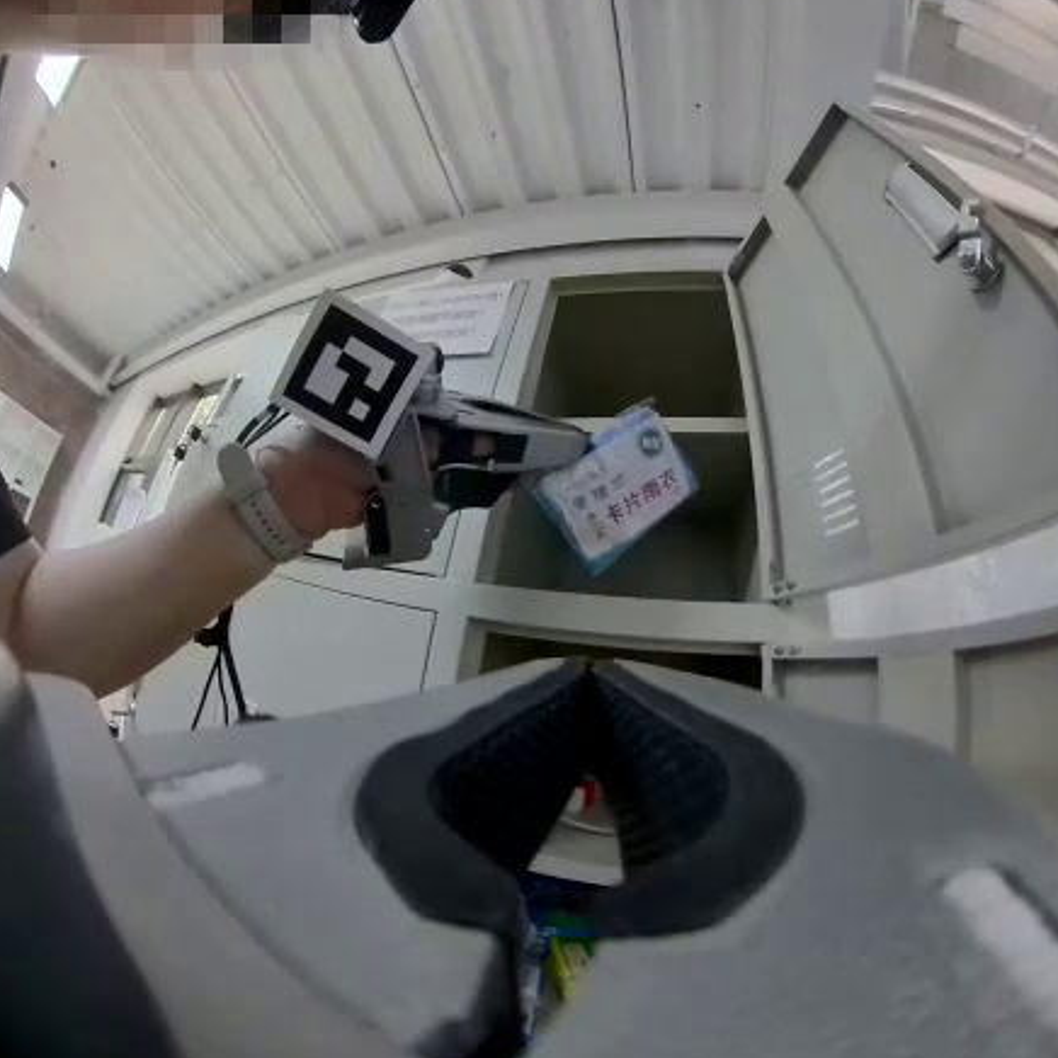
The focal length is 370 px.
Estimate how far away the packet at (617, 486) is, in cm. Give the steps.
True span ~ 11.4 cm
Endpoints: (561, 534), (673, 441)
Apparent span = sqrt((673 - 561)**2 + (534 - 441)**2) = 146 px
Distance from the camera = focal length * true span / apparent span = 370 * 11.4 / 146 = 28.9 cm
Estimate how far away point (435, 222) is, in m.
1.395
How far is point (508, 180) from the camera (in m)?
1.231
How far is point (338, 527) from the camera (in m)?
0.195
